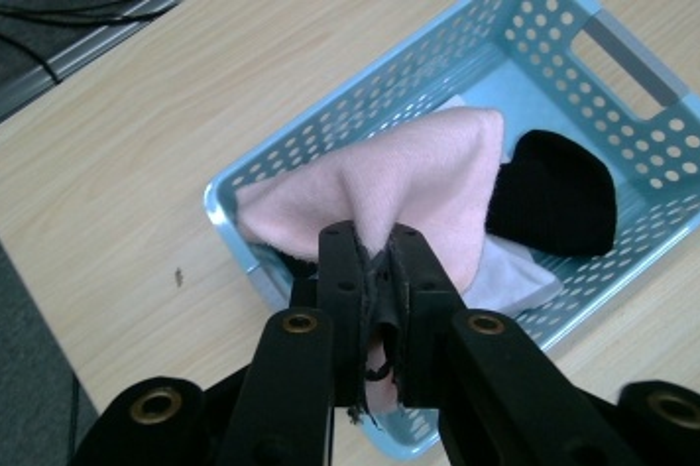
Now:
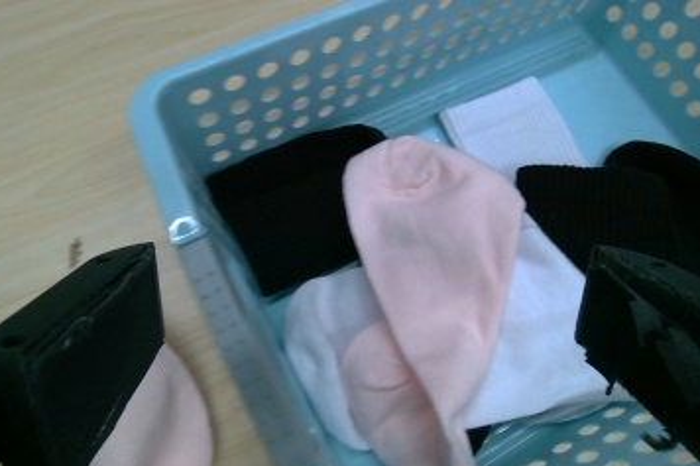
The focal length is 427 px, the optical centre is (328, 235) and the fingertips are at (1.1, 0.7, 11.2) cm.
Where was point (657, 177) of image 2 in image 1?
[538, 163]
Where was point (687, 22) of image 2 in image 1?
[553, 42]
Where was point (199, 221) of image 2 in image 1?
[255, 258]
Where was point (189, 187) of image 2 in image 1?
[246, 241]
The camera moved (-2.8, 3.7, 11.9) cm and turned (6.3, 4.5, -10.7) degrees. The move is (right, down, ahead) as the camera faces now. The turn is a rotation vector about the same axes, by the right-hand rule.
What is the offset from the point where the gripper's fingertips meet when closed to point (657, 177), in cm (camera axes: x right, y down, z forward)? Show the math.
In image 1: (538, 163)
Lens distortion: small
With the camera's turn undone = (538, 163) rotated by (-6.3, -4.5, 10.7) degrees = (502, 247)
Shift in x = 502 − 657 = -155 px
Pixels from centre = 502 − 328 = 174 px
Depth = (focal length × move right − pixels from centre × move ahead) / shift = (427 × (-2.8) − 174 × 11.9) / (-155) = (-1195.6 − 2070.6) / (-155) = -3266.2 / (-155) = 21.1 cm
Right of the camera ≈ 16.5 cm
Down from the camera ≈ -2.9 cm
Offset = (right, down, depth) − fingertips = (16.5, -2.9, 21.1) − (1.1, 0.7, 11.2) = (15.4, -3.6, 9.9) cm
Between the fingers? no
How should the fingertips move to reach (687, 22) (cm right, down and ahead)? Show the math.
In image 1: (553, 42)
Lens distortion: small
With the camera's turn undone = (553, 42) rotated by (-6.3, -4.5, 10.7) degrees = (530, 140)
Shift in x = 530 − 687 = -157 px
Pixels from centre = 530 − 328 = 202 px
Depth = (focal length × move right − pixels from centre × move ahead) / shift = (427 × (-2.8) − 202 × 11.9) / (-157) = (-1195.6 − 2403.8) / (-157) = -3599.4 / (-157) = 22.9 cm
Right of the camera ≈ 19.4 cm
Down from the camera ≈ -11.5 cm
Offset = (right, down, depth) − fingertips = (19.4, -11.5, 22.9) − (1.1, 0.7, 11.2) = (18.3, -12.2, 11.7) cm
Between the fingers? no
